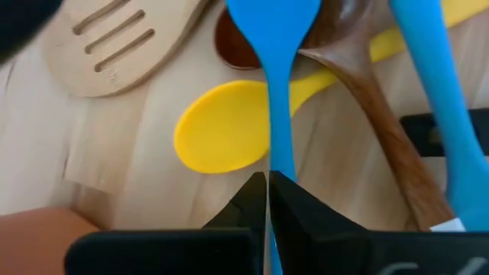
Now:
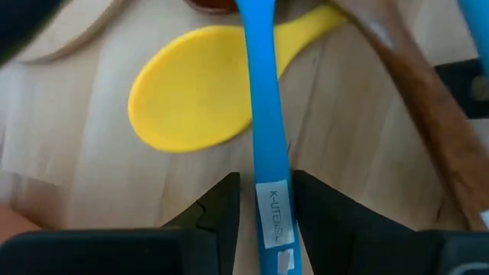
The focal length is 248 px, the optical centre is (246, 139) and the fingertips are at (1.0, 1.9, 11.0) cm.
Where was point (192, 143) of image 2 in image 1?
[220, 167]
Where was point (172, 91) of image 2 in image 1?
[208, 126]
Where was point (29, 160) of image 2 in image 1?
[88, 173]
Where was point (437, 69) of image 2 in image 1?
[403, 118]
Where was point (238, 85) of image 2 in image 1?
[258, 125]
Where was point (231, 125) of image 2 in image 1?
[250, 155]
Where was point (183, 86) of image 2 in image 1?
[217, 124]
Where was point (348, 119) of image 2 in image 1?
[339, 153]
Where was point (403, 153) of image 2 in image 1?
[380, 181]
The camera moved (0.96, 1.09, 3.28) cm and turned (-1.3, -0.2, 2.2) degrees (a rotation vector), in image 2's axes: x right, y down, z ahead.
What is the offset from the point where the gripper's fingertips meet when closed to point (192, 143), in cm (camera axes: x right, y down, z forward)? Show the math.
Same point in image 1: (220, 167)
Lens distortion: small
With the camera's turn undone = (220, 167) rotated by (1.3, 0.2, -2.2) degrees = (222, 162)
Disparity in x = 222 − 192 = 30 px
Pixels from centre = 222 − 246 = -24 px
Depth = (focal length × move right − pixels from centre × move ahead) ÷ disparity = (248 × 0.96 − (-24) × 3.28) ÷ 30 = (238.08 − (-78.72)) ÷ 30 = 316.8 ÷ 30 = 10.6 cm
Right of the camera = (x − centre x) × depth ÷ focal length = (192 − 246) × 10.6 ÷ 248 = -2.3 cm
Down from the camera = (y − centre y) × depth ÷ focal length = (143 − 139) × 10.6 ÷ 248 = 0.2 cm
From the fingertips = (right, down, depth) − fingertips = (-2.3, 0.2, 10.6) − (1.0, 1.9, 11.0) = (-3.3, -1.7, -0.4) cm
Between the fingers? maybe
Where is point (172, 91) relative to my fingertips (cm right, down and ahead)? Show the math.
Same point in image 1: (208, 126)
Lens distortion: small
With the camera's turn undone = (208, 126) rotated by (1.3, 0.2, -2.2) degrees = (208, 122)
Disparity in x = 208 − 172 = 36 px
Pixels from centre = 208 − 246 = -38 px
Depth = (focal length × move right − pixels from centre × move ahead) ÷ disparity = (248 × 0.96 − (-38) × 3.28) ÷ 36 = (238.08 − (-124.64)) ÷ 36 = 362.72 ÷ 36 = 10.1 cm
Right of the camera = (x − centre x) × depth ÷ focal length = (172 − 246) × 10.1 ÷ 248 = -3.0 cm
Down from the camera = (y − centre y) × depth ÷ focal length = (91 − 139) × 10.1 ÷ 248 = -2.0 cm
From the fingertips = (right, down, depth) − fingertips = (-3.0, -2.0, 10.1) − (1.0, 1.9, 11.0) = (-4.0, -3.9, -0.9) cm
Between the fingers? no
